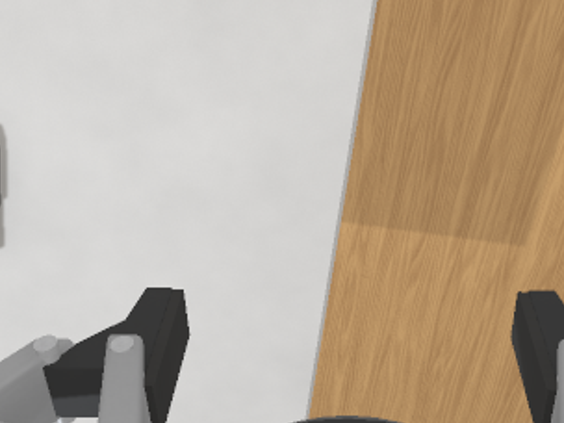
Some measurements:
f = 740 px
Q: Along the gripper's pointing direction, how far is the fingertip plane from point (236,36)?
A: 6 in.
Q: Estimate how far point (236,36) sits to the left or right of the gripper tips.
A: Left: 2 in.
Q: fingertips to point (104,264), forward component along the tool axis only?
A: 6 in.
